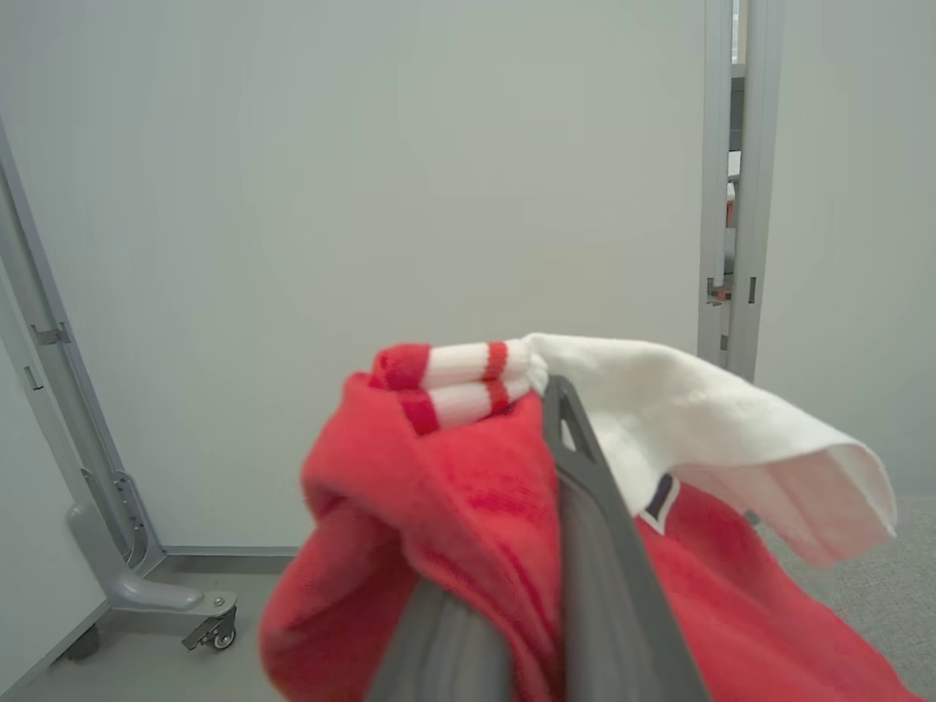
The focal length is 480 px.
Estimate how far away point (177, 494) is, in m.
0.768
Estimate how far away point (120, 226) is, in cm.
63.1
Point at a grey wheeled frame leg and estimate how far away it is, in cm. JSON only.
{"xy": [135, 593], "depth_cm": 67.8}
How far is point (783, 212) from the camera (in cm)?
56.3
